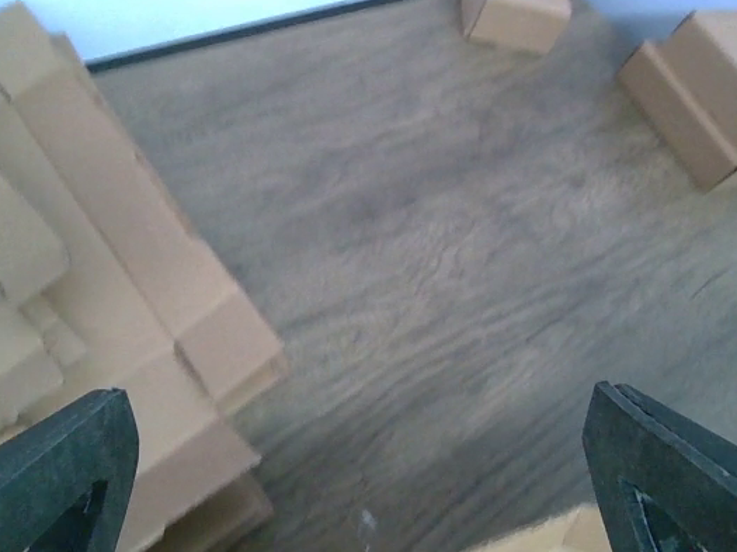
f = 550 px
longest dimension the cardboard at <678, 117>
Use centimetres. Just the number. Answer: 17.9
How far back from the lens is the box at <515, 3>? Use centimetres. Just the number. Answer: 61.1
